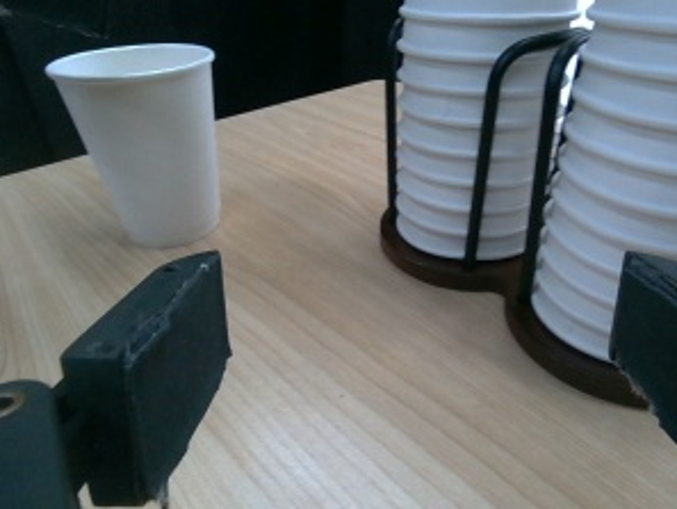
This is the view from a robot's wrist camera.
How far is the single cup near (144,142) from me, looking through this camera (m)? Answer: I'd estimate 0.276 m.
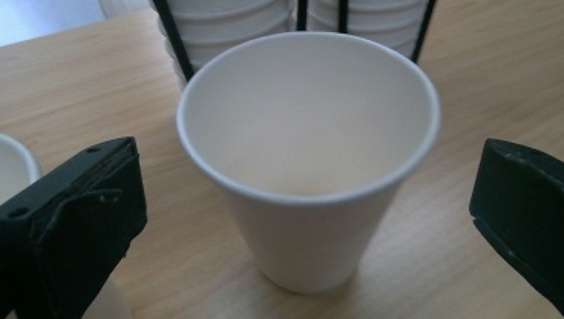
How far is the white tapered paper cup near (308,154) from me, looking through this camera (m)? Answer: I'd estimate 0.168 m.
